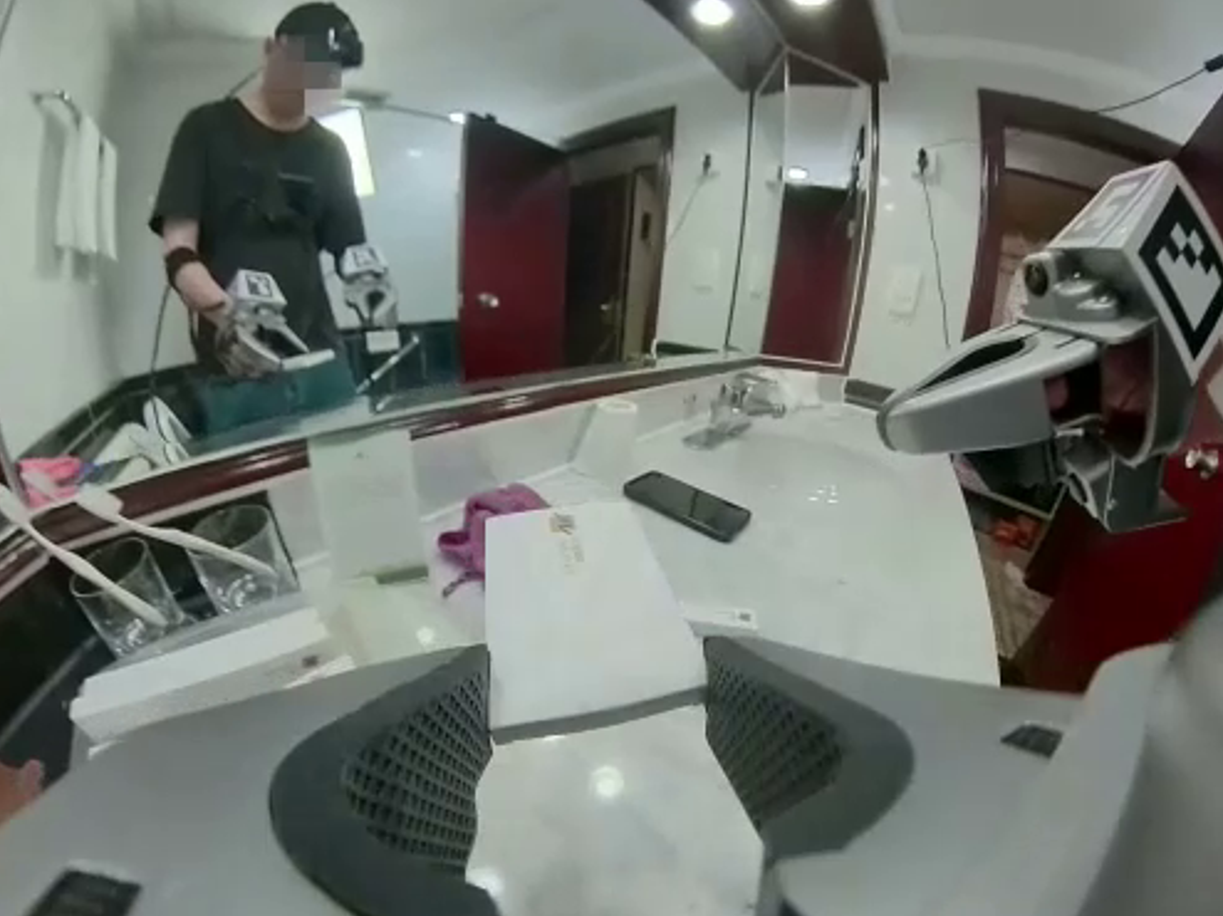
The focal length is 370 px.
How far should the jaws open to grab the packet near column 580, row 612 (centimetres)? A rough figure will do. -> 6 centimetres
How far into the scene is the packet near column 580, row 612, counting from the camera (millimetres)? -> 117 millimetres
